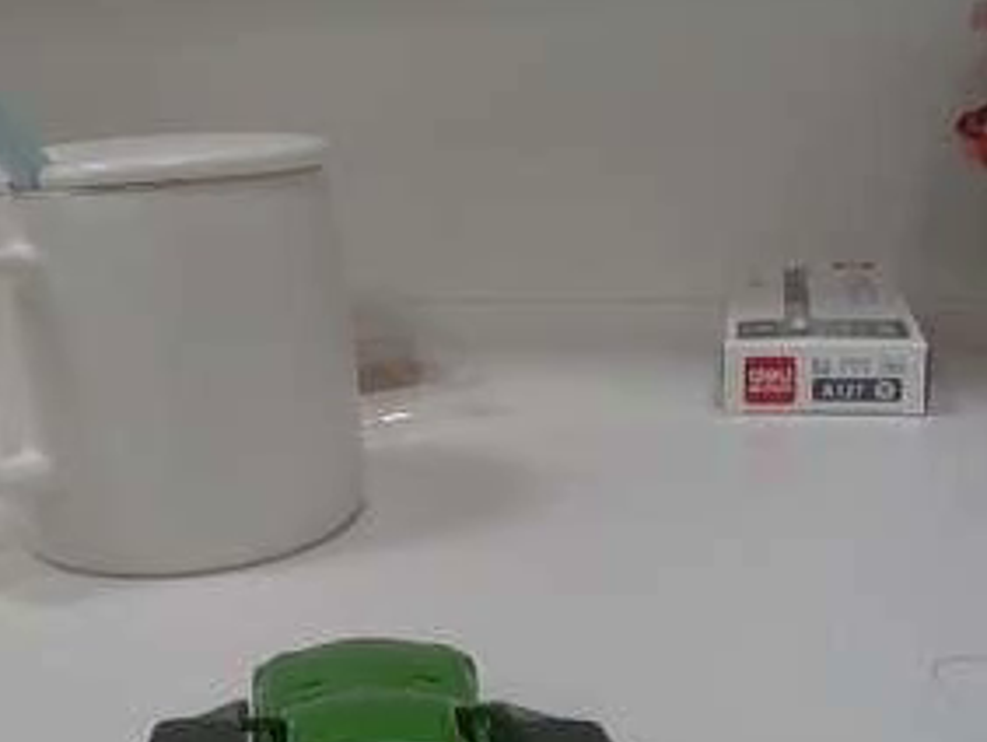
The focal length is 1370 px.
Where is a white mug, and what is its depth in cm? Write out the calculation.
Pixel: (152, 351)
Edges: (104, 143), (145, 572)
Span in pixels = √((145 - 104)² + (572 - 143)²) = 431 px
True span ≈ 9.8 cm
Distance = focal length · true span / span in pixels = 1370 · 9.8 / 431 = 31.2 cm
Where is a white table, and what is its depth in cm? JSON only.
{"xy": [848, 708], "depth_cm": 23.6}
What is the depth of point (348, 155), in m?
0.63
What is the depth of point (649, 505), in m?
0.34
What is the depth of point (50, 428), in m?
0.31
